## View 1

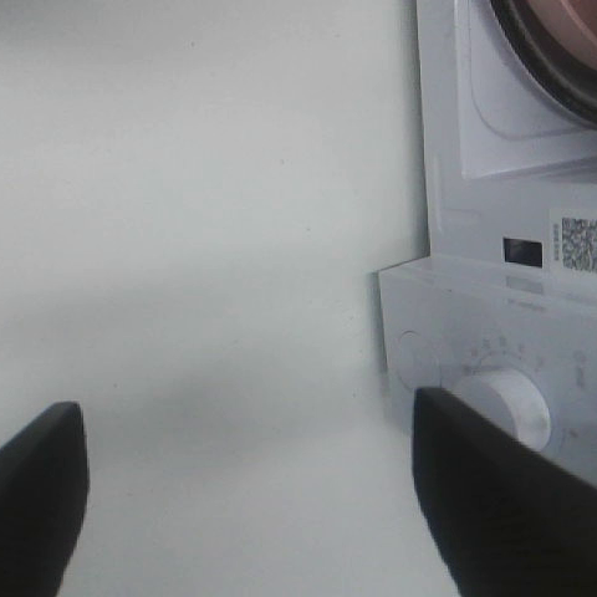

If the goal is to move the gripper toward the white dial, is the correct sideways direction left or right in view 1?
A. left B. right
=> B
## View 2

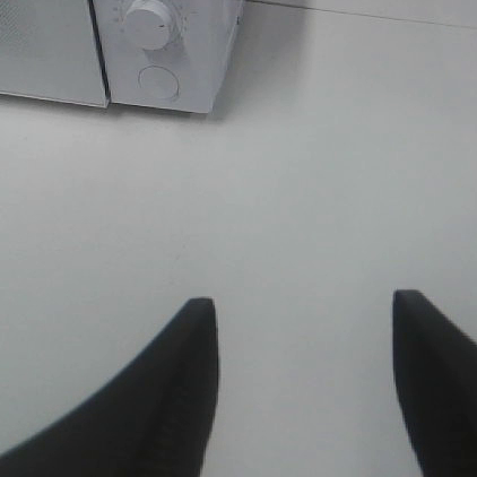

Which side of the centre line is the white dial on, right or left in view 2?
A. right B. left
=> B
